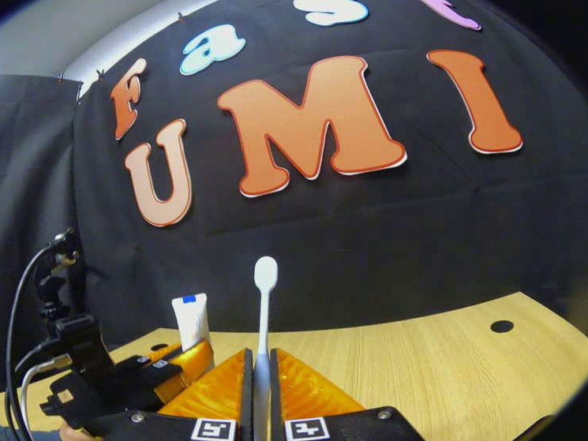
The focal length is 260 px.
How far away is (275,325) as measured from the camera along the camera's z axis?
0.589m

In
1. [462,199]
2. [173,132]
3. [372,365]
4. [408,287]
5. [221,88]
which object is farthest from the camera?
[173,132]

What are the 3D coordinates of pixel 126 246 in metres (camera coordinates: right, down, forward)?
(-0.580, 0.093, 0.737)

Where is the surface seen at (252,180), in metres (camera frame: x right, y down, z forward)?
(-0.090, -0.104, 0.557)

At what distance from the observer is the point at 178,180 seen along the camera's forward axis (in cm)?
63.5

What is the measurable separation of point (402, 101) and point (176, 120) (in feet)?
1.917

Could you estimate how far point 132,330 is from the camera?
712mm

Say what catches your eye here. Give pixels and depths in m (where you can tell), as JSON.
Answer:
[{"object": "white toothbrush", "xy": [264, 304]}, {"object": "toothpaste tube", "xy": [191, 320]}, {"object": "light wooden desk", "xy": [421, 377], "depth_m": 0.263}]

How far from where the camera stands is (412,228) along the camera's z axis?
1.518ft

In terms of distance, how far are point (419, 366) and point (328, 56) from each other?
70.5 cm

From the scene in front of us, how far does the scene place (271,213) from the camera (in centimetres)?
55.7

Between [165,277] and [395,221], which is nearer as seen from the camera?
[395,221]

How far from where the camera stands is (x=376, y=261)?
1.628 feet

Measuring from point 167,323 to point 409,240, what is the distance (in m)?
0.769

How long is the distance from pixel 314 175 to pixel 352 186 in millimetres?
81

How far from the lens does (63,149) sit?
0.701 metres

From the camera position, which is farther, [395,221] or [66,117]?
[66,117]

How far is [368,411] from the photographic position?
60mm
